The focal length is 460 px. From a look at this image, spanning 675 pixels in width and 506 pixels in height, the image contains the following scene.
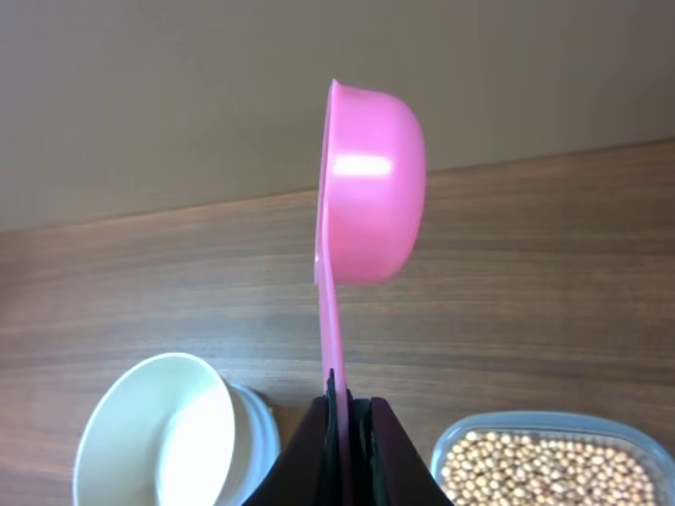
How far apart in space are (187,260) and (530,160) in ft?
1.510

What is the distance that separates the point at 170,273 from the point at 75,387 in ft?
0.629

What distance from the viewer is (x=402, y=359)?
1.485 feet

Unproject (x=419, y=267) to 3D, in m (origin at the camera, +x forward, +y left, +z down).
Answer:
(0.493, -0.089, 0.016)

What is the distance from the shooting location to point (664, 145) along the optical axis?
0.450 meters

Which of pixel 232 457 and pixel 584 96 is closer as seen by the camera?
pixel 232 457

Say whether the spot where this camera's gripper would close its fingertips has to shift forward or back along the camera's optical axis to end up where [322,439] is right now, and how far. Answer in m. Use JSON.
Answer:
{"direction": "back", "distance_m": 0.022}

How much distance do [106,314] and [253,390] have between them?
28.8 cm

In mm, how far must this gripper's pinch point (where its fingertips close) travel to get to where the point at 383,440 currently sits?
24

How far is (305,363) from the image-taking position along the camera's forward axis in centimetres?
49.1

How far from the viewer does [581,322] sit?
40.3 centimetres

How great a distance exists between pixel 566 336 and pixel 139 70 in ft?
1.595

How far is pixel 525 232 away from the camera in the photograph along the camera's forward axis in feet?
1.526

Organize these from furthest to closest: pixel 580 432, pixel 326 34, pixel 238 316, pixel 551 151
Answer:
1. pixel 238 316
2. pixel 551 151
3. pixel 326 34
4. pixel 580 432

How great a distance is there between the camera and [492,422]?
330mm

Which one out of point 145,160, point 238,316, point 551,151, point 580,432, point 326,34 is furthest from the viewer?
point 145,160

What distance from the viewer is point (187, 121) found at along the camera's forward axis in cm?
52.4

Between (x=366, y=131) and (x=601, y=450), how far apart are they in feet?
1.053

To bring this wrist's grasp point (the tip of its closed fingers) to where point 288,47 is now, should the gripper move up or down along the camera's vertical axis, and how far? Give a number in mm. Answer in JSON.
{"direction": "up", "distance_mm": 222}

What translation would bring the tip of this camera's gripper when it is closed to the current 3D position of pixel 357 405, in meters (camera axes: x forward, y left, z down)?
(-0.005, -0.001, -0.005)

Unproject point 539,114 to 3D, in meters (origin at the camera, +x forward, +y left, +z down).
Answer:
(0.447, -0.202, -0.138)

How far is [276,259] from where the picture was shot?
57.8 centimetres

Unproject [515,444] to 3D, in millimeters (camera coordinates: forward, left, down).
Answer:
(331, -131, 142)

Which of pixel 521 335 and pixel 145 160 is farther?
pixel 145 160

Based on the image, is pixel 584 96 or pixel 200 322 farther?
pixel 200 322

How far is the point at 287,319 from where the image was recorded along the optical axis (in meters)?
0.528

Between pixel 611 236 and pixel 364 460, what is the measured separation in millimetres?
436
